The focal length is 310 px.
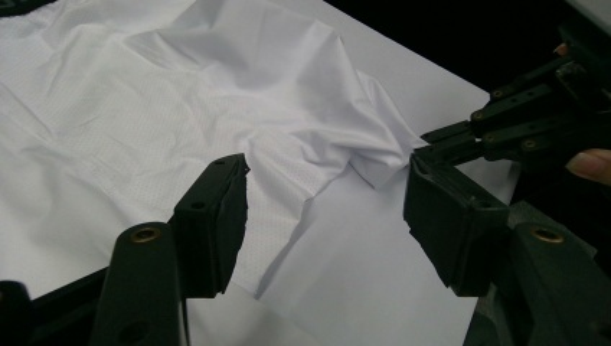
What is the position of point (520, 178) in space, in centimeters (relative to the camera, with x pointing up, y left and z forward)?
(-0.4, -19.5, 28.0)

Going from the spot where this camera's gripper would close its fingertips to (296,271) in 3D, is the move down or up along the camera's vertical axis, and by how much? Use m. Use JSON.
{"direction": "down", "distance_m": 0.046}

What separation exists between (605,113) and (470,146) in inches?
2.72

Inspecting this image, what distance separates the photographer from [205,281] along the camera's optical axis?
0.071m

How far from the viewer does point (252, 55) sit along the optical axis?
0.246 m

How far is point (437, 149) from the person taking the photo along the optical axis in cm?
22.0

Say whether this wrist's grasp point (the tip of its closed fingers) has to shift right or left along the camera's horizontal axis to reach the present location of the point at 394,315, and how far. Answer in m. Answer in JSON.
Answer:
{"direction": "right", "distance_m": 0.039}

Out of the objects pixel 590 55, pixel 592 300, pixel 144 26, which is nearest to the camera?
pixel 592 300

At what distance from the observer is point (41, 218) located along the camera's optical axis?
156mm

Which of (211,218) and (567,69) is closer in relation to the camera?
(211,218)

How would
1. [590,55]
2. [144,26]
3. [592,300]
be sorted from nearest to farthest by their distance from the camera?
[592,300]
[590,55]
[144,26]

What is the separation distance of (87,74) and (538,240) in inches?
10.86

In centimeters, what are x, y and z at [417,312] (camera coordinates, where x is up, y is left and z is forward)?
(-7.8, -6.3, 17.4)

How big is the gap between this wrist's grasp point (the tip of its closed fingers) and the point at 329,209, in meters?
0.090

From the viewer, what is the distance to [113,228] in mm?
161

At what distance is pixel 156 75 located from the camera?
0.242m

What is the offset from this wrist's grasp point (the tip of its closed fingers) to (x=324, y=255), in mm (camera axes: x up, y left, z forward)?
(-40, -2, 68)

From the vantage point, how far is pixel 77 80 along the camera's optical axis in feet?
0.719

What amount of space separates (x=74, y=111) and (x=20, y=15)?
10.5 cm

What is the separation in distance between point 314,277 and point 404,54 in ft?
1.000

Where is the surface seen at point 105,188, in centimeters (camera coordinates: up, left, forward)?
(-0.8, 11.1, 17.4)

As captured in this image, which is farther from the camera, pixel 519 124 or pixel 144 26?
pixel 144 26

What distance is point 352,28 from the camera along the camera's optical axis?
1.253 ft

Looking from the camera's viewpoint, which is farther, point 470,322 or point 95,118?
point 95,118

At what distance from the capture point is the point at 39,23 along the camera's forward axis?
9.54 inches

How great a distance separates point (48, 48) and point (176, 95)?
0.336 feet

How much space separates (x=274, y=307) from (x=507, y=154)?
170 mm
